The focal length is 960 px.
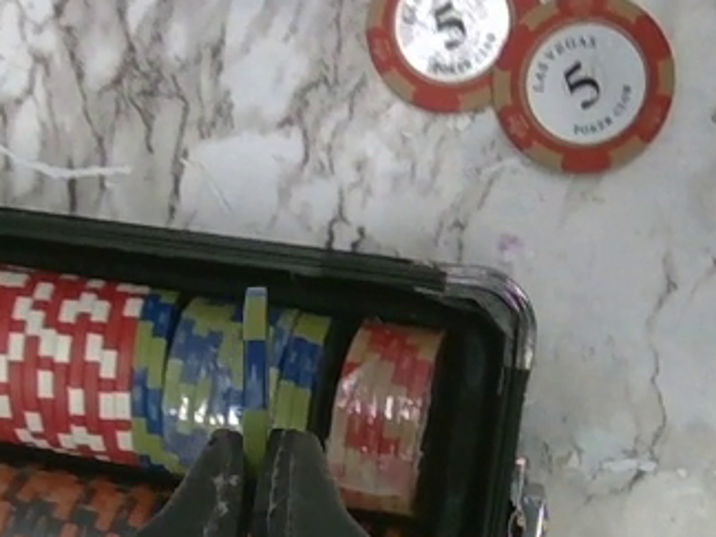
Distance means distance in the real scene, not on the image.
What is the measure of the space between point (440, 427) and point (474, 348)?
0.017m

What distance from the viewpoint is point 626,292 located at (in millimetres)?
223

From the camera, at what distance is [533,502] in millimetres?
216

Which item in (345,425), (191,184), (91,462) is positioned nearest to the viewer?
(345,425)

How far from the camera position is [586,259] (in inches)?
8.83

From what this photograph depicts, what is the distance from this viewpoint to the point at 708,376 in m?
0.221

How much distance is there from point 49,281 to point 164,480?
0.168ft

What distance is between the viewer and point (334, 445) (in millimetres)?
186

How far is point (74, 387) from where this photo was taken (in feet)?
0.632

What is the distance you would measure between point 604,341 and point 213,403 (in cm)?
9.4

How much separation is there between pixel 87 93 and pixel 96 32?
15mm

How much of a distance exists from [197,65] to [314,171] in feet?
0.128

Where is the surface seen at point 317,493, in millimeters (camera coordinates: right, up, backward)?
(-5, -27, -113)

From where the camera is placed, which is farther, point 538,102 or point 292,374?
point 538,102

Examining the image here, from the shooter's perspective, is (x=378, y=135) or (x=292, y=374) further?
(x=378, y=135)

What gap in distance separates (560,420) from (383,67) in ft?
0.304

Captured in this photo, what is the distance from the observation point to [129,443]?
19.5 cm

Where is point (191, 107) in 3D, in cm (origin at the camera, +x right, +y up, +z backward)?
(-4.1, 3.9, -23.6)

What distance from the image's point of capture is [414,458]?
0.605 feet

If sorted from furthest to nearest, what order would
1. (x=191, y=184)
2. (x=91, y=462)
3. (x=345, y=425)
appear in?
(x=191, y=184) → (x=91, y=462) → (x=345, y=425)

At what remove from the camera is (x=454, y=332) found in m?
0.196

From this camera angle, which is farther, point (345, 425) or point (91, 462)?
point (91, 462)

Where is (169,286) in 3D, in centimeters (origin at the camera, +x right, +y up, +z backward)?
(-4.1, -0.4, -20.8)
